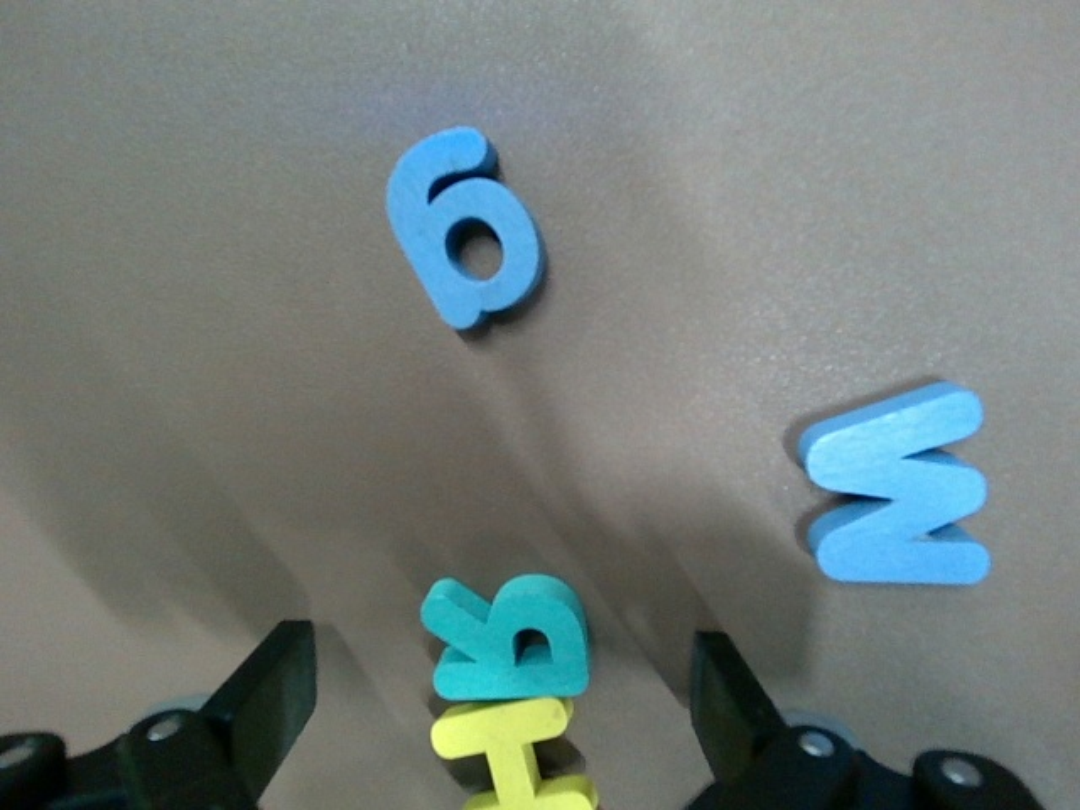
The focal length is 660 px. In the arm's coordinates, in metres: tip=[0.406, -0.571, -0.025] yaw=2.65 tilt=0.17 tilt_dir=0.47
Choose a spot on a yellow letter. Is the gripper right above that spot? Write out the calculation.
Yellow letter: pixel (515, 753)
Where the gripper would land: (504, 659)
Offset right in the image ≈ 0.005 m
Offset up in the image ≈ -0.007 m
Image right, in the arm's axes = (cos(yaw), sin(yaw)) = (cos(2.65), sin(2.65)) = (-0.882, 0.472)
Image up, in the arm's axes = (-sin(yaw), cos(yaw)) = (-0.472, -0.882)
Move = offset right × image right + offset up × image up = 0.005 × (-0.882, 0.472) + (-0.007) × (-0.472, -0.882) = (-0.001, 0.009) m
Goal = tip + move = (0.406, -0.571) + (-0.001, 0.009) = (0.405, -0.562) m
Length of the move = √((-0.001)² + 0.009²) = 0.009 m
Lined up (within 0.02 m)? 0.009 < 0.02, so yes
